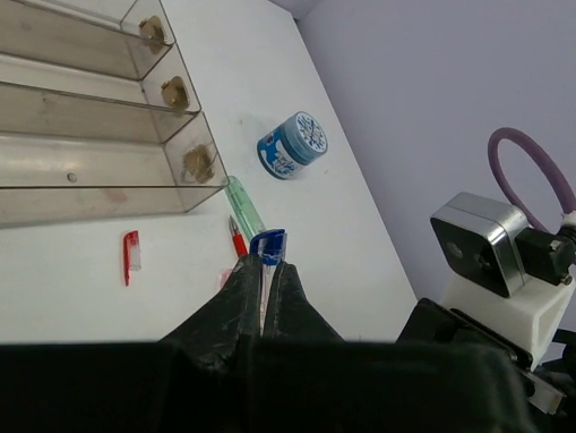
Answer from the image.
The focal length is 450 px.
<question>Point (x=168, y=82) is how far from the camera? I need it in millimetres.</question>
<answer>452</answer>
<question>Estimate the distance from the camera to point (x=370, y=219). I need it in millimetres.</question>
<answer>757</answer>
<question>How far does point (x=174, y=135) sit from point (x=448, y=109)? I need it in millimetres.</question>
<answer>505</answer>
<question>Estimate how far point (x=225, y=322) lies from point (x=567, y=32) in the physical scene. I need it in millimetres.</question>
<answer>762</answer>
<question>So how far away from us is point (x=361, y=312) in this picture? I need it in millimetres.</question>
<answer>611</answer>
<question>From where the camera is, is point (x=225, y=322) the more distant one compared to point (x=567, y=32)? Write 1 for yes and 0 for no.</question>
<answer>0</answer>
